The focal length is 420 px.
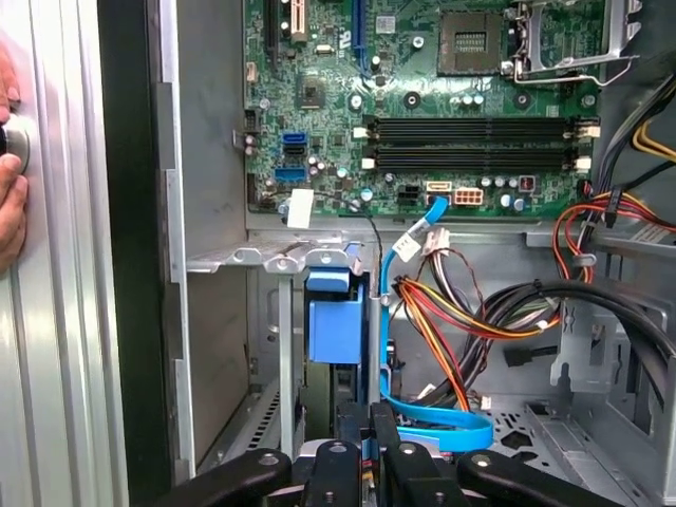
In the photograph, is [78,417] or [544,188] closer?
[544,188]

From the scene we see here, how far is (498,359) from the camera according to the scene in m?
0.326

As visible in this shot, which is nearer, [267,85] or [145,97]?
[145,97]

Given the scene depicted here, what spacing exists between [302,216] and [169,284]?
100mm

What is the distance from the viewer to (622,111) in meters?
0.290

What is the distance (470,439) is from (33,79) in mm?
407

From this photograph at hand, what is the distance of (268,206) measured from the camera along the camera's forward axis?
30.4 cm

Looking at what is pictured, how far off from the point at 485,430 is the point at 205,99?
22.7 centimetres

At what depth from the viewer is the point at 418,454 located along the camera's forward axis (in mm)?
109

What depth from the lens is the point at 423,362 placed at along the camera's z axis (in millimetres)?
331

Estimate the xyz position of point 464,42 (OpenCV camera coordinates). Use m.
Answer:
(0.087, -0.149, 0.285)

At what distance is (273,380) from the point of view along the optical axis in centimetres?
33.8

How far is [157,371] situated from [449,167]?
0.224m

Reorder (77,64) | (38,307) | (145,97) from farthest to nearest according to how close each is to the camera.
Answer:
(38,307) > (77,64) > (145,97)

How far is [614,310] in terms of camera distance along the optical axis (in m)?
0.227

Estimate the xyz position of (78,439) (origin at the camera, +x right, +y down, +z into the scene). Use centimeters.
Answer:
(-23.5, 16.4, 37.4)

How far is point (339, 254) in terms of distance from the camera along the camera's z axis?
16.7cm

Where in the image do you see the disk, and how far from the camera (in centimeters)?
(335,338), 17.4 centimeters
